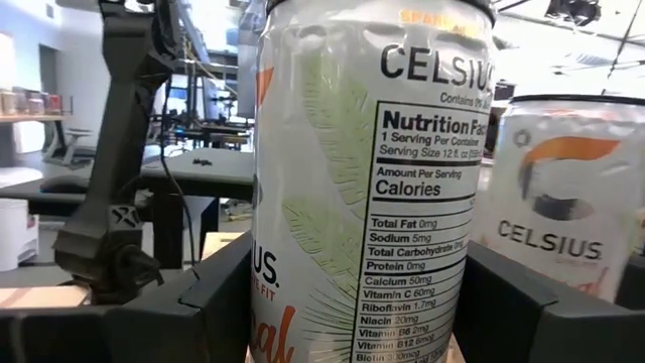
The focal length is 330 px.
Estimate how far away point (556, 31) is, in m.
4.10
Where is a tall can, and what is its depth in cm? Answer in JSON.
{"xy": [377, 85], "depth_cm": 5.8}
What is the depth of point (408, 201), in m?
0.06
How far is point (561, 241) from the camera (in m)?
0.13
